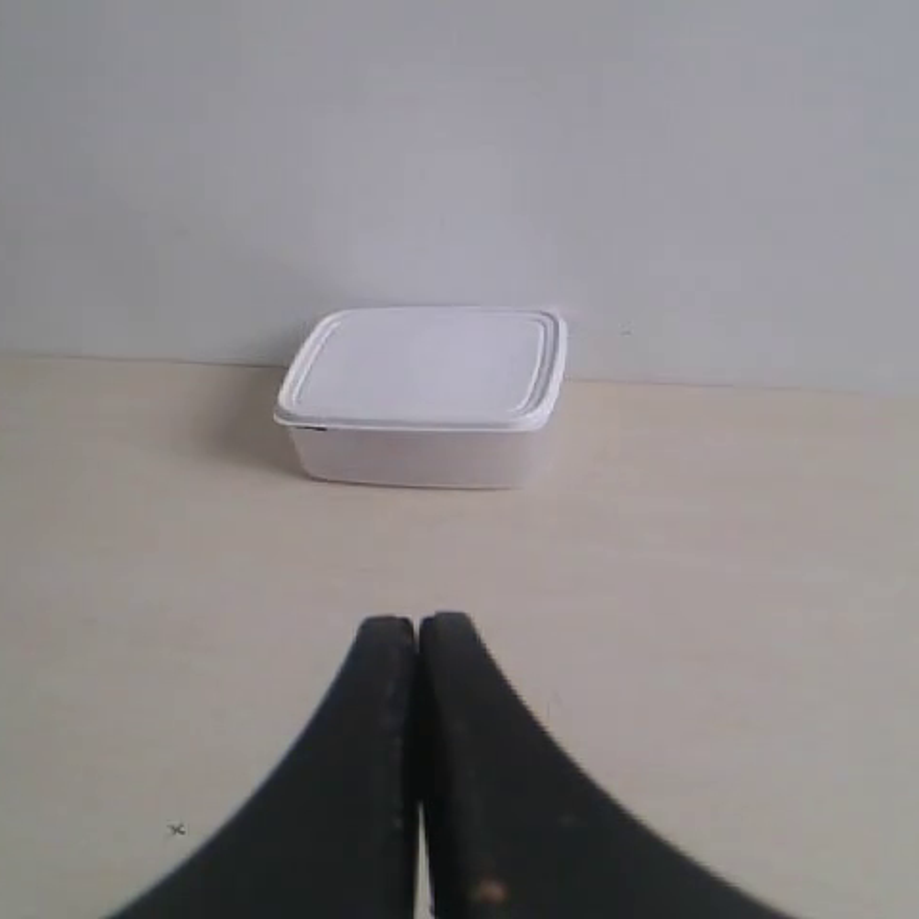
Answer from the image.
> will need to grip the white container, how wide is it
[millimetres] Number only.
194
> what depth is the white container at
[millimetres] Number only.
631
